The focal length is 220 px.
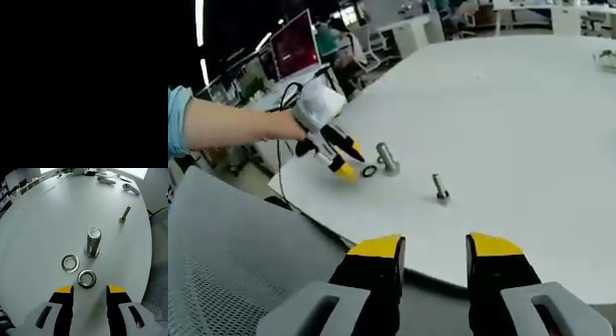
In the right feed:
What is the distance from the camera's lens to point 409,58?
1052 millimetres

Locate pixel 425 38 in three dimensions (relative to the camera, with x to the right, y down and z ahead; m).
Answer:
(0.542, -2.276, 3.271)

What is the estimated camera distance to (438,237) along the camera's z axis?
29.2 cm

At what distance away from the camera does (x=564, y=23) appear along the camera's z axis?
1.523 metres

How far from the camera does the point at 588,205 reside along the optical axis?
206 mm

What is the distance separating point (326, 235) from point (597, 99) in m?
0.683

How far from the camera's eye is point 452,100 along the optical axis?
551 millimetres

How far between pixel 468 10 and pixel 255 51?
17.652ft

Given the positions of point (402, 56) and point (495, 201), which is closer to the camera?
point (495, 201)

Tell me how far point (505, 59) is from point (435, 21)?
346.0 cm

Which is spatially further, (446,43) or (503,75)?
(446,43)

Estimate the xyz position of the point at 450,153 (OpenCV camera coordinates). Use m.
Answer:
(0.113, -0.028, 0.407)

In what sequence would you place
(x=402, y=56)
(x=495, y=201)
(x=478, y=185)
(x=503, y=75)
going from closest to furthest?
1. (x=495, y=201)
2. (x=478, y=185)
3. (x=503, y=75)
4. (x=402, y=56)

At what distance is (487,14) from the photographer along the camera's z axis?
348.6cm

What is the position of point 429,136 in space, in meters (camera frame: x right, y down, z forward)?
(0.083, -0.069, 0.472)

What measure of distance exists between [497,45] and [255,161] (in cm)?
381.4

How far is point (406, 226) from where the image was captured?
0.327 metres

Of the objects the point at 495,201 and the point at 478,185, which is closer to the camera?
the point at 495,201

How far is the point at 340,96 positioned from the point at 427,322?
0.369 meters

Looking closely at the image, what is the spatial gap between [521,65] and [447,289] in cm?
69.7

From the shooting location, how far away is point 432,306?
0.741 ft

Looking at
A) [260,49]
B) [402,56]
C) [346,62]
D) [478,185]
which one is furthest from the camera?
[260,49]

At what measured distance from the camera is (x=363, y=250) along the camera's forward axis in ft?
0.317
